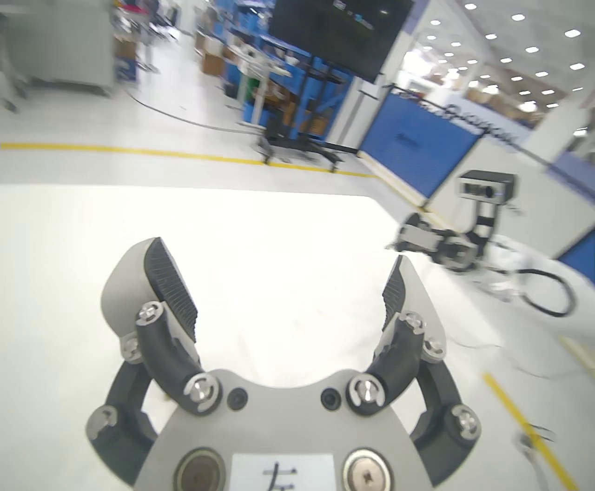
* **the surface at <287, 3> depth value:** 5.5 ft
* **sensor-to-panels located at <419, 143> distance:** 9.1 ft
* **depth of the surface at <224, 181>:** 6.5 ft
* **the surface at <480, 31> to the surface at <301, 109> depth separation:** 3.0 ft
* **the surface at <50, 149> depth:** 5.0 ft
* **the surface at <455, 206> distance to camera:** 8.5 ft
* **true distance the surface at <301, 109> to the panels located at <419, 143>:** 5.2 ft
* **real distance the surface at <50, 149> to the surface at <480, 31>:** 23.4 ft
